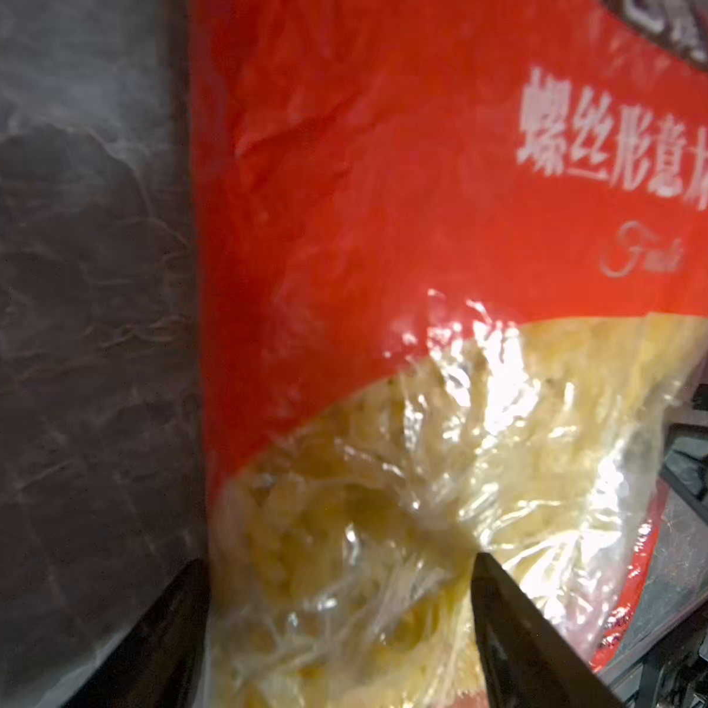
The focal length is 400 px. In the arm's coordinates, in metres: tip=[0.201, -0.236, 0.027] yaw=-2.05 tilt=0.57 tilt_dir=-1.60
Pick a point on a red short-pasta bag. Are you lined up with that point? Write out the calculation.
Red short-pasta bag: at (475, 178)
Spot straight below the gripper: (335, 582)
Error right in the image ≈ 0.012 m
Error up in the image ≈ 0.082 m
Image right, in the arm's axes = (cos(yaw), sin(yaw)) = (cos(-2.05), sin(-2.05)) = (-0.461, -0.887)
Image up, in the arm's axes = (-sin(yaw), cos(yaw)) = (0.887, -0.461)
Move = error right × image right + error up × image up = 0.012 × (-0.461, -0.887) + 0.082 × (0.887, -0.461) = (0.067, -0.048) m
Goal = tip + move = (0.201, -0.236) + (0.067, -0.048) = (0.268, -0.284) m
Length of the move = √(0.067² + (-0.048)²) = 0.082 m
Lined up (within 0.02 m)? 0.082 ≥ 0.02, so no
